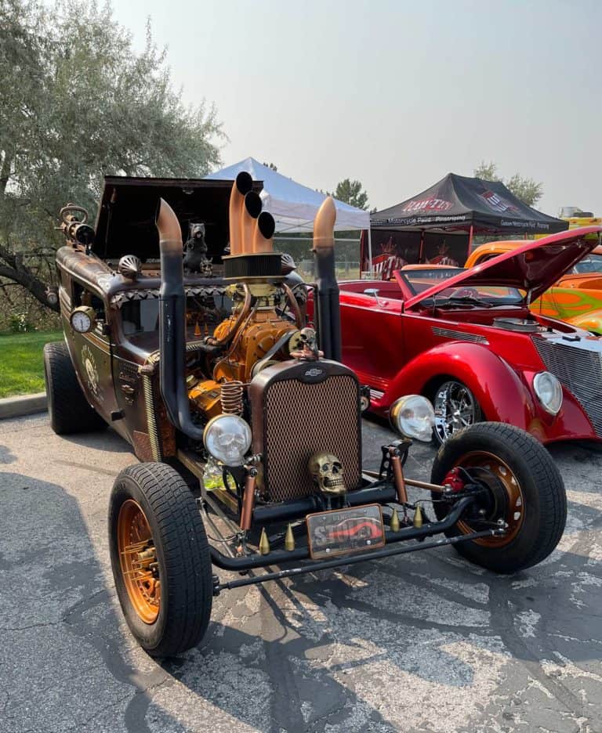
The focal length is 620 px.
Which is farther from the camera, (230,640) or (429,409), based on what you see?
(429,409)

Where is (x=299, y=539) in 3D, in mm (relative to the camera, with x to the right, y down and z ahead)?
(-6, 883, 3145)

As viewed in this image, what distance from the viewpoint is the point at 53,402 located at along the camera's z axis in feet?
18.8

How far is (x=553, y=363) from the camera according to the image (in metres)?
5.14

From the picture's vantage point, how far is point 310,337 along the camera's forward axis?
10.6 ft

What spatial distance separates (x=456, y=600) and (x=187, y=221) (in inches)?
155

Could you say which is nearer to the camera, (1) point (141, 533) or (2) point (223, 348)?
(1) point (141, 533)

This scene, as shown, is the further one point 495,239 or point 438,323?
point 495,239

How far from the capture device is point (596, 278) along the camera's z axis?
822 cm

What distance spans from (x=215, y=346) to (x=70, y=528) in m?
1.55

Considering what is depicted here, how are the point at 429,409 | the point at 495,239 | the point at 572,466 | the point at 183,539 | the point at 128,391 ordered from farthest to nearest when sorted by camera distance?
the point at 495,239, the point at 572,466, the point at 128,391, the point at 429,409, the point at 183,539

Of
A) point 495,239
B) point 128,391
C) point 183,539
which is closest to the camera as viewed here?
point 183,539

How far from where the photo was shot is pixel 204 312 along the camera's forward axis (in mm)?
4688

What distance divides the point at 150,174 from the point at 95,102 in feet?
5.95

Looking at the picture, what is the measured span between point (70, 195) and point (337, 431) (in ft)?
37.7

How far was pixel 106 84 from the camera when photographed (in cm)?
1355

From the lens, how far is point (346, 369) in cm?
316

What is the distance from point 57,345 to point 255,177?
6.65 metres

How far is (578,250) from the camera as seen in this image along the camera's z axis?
208 inches

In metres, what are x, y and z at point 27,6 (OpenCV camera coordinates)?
(-5.81, -7.66, 13.14)

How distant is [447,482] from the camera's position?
11.3 feet

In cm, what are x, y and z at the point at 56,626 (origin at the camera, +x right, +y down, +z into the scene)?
(-118, 125, 297)

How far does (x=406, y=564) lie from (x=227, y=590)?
1041 millimetres
